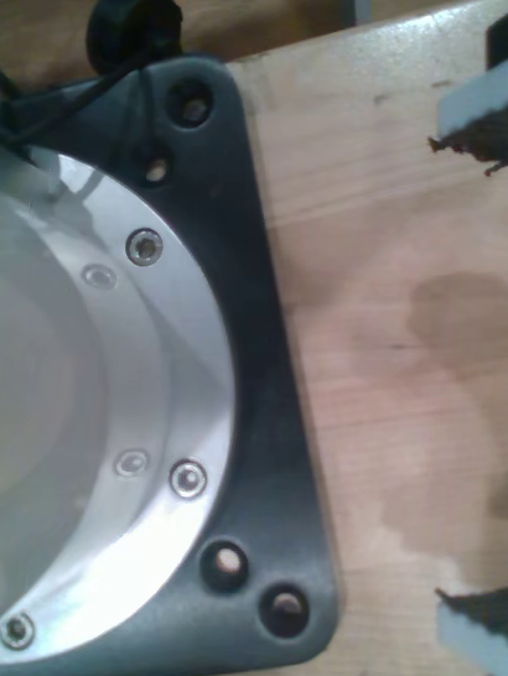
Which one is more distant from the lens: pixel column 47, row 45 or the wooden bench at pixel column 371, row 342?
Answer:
My answer is pixel column 47, row 45.
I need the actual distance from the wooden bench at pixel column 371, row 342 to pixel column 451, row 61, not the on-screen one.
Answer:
I get 0.069 meters.
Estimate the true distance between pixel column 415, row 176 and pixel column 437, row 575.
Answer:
Somewhere around 0.094 meters.
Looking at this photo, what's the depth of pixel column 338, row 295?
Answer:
Looks like 0.183 meters.
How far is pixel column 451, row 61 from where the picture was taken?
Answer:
It's about 0.182 meters away.
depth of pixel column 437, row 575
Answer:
0.176 meters from the camera.
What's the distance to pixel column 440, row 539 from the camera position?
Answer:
Pixel column 440, row 539 sits about 0.177 meters away.
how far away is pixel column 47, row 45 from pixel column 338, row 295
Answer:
Straight line: 0.954 meters.
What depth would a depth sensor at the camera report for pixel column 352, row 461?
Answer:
The depth is 0.181 meters.
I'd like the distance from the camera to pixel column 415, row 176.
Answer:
The depth is 0.182 meters.
